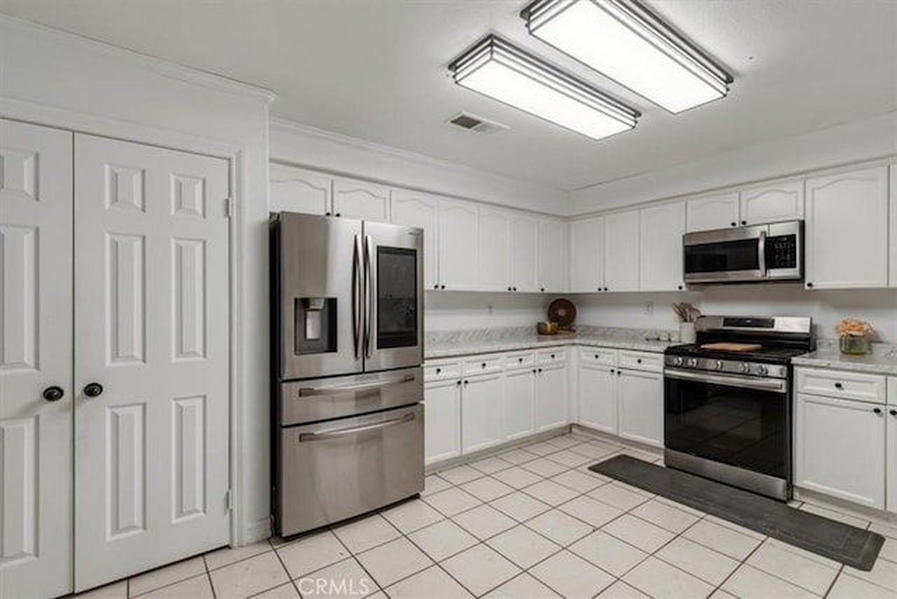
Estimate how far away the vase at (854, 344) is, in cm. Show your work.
Opposite edges: (838, 344), (870, 344)
Actual span ≈ 21.6 cm
Apparent span = 870 - 838 = 32 px
Focal length ≈ 430 px
Distance = focal length × actual span / apparent span = 430 × 21.6 / 32 = 290.2 cm
